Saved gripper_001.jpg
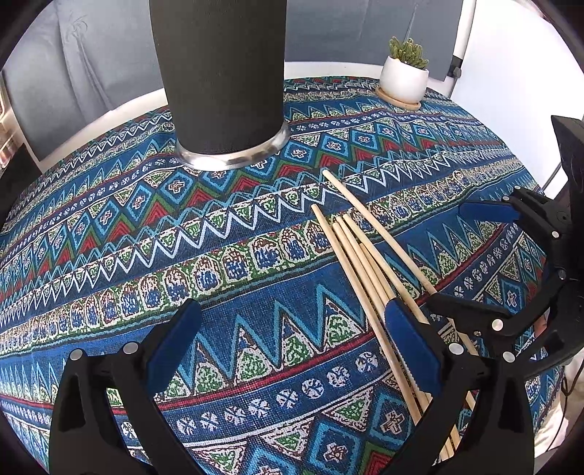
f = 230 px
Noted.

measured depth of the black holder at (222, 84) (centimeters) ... 12
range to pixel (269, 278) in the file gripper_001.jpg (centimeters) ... 13
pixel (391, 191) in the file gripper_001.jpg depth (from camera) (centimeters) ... 17
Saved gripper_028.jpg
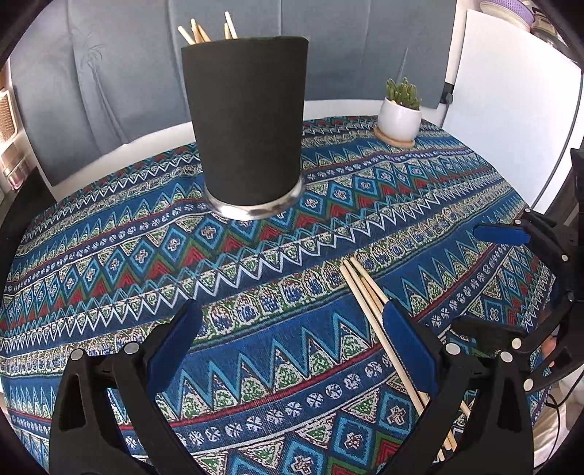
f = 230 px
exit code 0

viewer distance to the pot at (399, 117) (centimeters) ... 30
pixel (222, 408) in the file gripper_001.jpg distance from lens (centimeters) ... 9
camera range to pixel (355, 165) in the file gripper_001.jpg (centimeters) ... 18
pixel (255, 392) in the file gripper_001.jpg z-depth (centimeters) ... 9
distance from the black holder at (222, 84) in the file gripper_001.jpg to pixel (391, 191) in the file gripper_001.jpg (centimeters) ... 15
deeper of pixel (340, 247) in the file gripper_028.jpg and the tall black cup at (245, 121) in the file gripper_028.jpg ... pixel (340, 247) in the file gripper_028.jpg
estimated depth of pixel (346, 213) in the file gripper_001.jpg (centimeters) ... 16
